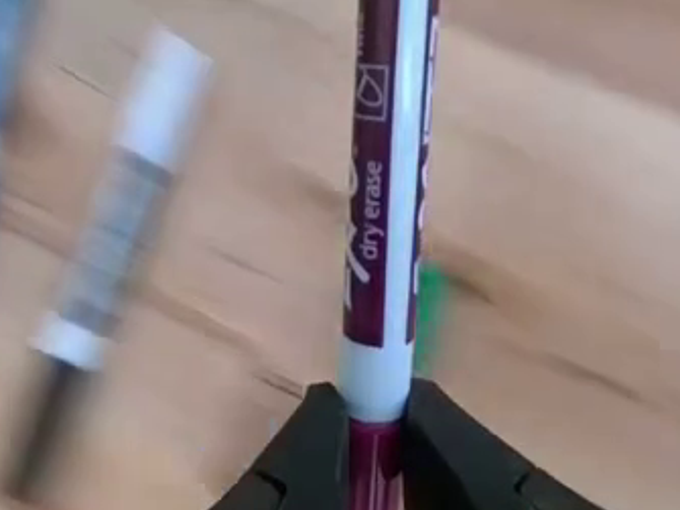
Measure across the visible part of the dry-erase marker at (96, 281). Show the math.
True size: about 14.5 cm
Endpoints: (16, 496), (186, 41)
Size in the image = sqrt((186 - 16)^2 + (496 - 41)^2) = 486 px
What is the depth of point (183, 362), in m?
0.181
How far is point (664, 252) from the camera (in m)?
0.142
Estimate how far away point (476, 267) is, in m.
0.155
